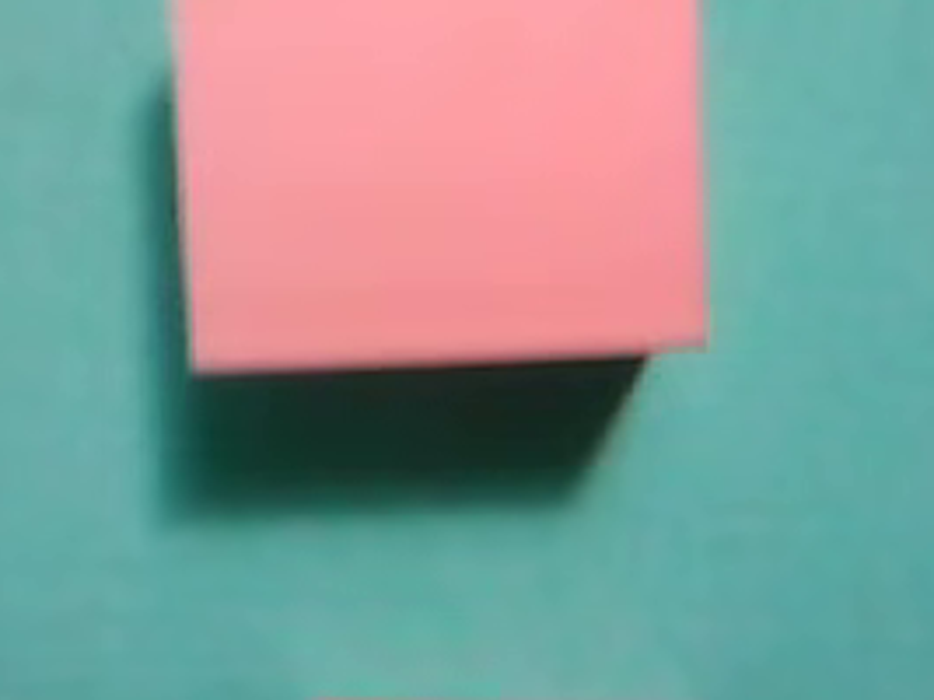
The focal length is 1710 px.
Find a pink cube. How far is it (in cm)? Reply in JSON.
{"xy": [435, 40], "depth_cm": 10.0}
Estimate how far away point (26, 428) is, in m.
0.130
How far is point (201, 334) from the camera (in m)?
0.102
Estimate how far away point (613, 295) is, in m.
0.101
